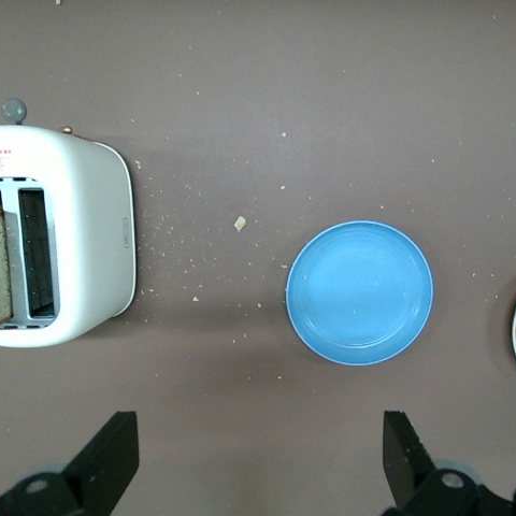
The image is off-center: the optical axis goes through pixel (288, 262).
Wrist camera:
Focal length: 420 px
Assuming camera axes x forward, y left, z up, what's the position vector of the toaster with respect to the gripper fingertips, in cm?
(23.6, 20.9, 13.7)
